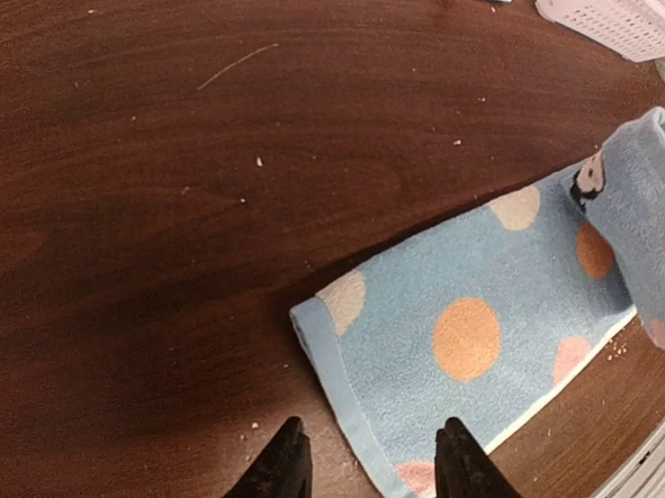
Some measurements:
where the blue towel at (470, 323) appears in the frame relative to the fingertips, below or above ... Above.
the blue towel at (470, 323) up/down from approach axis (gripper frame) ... 0.038 meters down.
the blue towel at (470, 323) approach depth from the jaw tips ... 0.101 meters.
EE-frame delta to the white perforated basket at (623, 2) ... 0.225 meters right / 0.181 meters up / 0.246 meters forward.
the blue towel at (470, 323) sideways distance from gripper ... 0.054 meters right.
